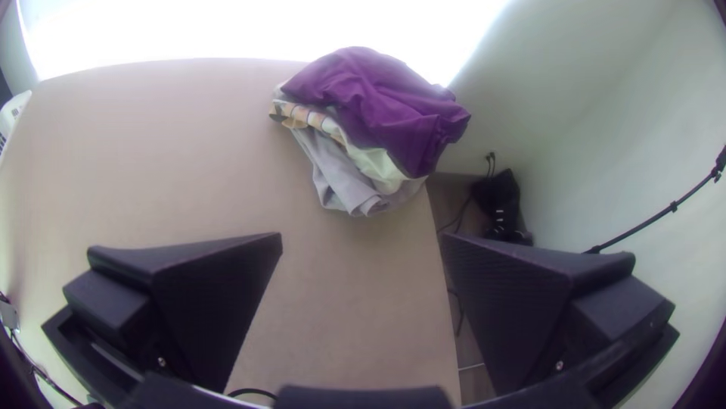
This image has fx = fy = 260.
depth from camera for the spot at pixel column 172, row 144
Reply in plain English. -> Looking through the camera, the spot at pixel column 172, row 144 is about 35.5 centimetres away.
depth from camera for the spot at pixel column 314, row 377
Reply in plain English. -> Looking through the camera, the spot at pixel column 314, row 377 is about 25.8 centimetres away.
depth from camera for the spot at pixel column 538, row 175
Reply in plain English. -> Looking through the camera, the spot at pixel column 538, row 175 is about 137.2 centimetres away.
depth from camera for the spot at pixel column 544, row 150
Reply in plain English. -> Looking through the camera, the spot at pixel column 544, row 150 is about 131.4 centimetres away.
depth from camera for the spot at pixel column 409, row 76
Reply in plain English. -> Looking through the camera, the spot at pixel column 409, row 76 is about 38.6 centimetres away.
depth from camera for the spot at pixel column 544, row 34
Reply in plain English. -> Looking through the camera, the spot at pixel column 544, row 34 is about 65.9 centimetres away.
